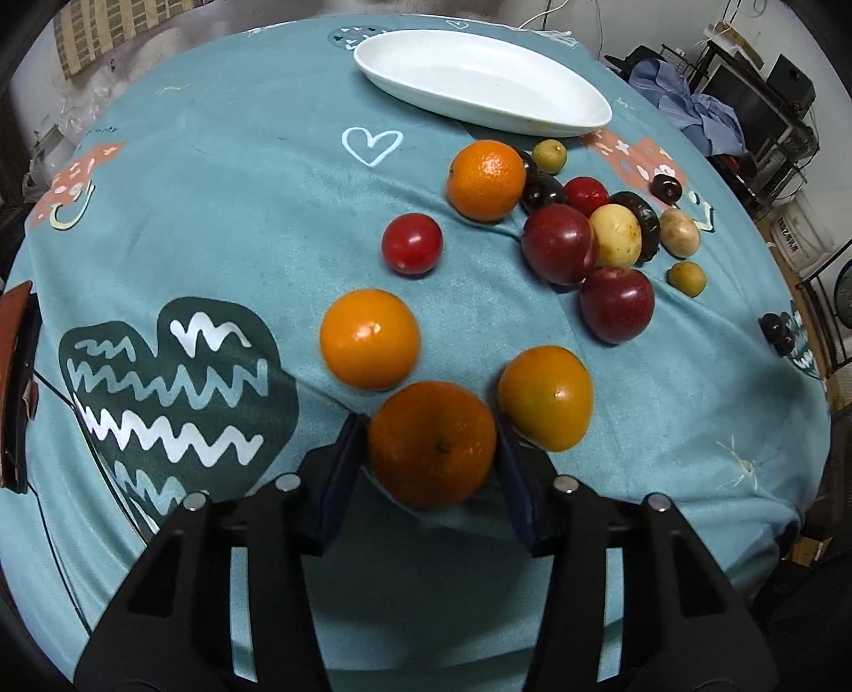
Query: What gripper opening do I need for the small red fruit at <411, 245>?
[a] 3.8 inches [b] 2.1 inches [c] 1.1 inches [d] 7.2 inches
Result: c
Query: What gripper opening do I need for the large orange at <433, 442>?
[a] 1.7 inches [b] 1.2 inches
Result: a
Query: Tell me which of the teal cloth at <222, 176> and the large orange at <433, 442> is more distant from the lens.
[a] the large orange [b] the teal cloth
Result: b
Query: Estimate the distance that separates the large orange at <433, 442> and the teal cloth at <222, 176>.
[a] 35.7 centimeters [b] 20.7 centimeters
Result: b
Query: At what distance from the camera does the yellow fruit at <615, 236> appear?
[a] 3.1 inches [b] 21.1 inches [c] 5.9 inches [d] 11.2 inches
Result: c
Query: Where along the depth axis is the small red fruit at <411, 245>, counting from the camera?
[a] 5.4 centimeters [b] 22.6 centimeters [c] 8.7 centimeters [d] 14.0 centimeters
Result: d
